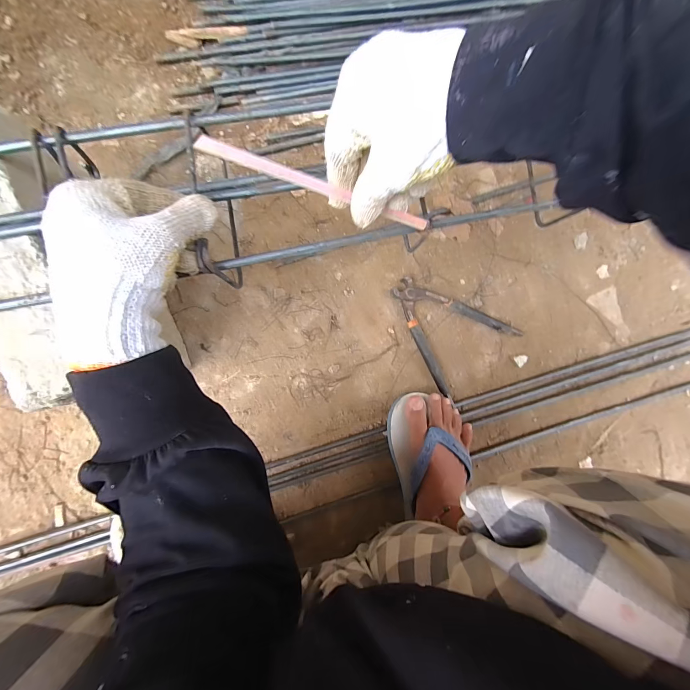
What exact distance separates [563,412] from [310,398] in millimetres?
404

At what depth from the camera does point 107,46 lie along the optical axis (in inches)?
17.65

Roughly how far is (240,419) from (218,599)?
0.289m

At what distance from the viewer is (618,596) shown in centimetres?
12.9

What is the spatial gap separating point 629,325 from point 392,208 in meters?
0.529

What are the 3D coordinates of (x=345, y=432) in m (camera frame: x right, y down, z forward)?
(0.000, 0.132, 0.480)

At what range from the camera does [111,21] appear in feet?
1.472

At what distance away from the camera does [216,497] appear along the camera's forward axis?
0.212 m

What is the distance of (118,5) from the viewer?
450 mm

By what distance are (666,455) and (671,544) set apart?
0.552 meters

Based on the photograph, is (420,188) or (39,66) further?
(39,66)

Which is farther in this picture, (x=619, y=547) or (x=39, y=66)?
(x=39, y=66)

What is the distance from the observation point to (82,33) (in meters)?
0.444

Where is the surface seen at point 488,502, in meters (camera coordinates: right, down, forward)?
(0.089, 0.097, 0.198)

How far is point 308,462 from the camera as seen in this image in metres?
0.470

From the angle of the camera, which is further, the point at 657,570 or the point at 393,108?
the point at 393,108

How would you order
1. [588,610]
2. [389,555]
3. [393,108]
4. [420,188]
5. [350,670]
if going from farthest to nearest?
[389,555] → [420,188] → [393,108] → [350,670] → [588,610]

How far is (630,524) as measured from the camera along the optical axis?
0.152 m

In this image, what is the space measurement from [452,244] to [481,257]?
0.052 metres

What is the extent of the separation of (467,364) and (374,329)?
159 millimetres

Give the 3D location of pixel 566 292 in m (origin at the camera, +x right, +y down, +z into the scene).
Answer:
(0.361, -0.086, 0.519)

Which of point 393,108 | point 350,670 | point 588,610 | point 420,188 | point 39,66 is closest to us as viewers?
point 588,610

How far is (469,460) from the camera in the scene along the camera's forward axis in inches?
17.49
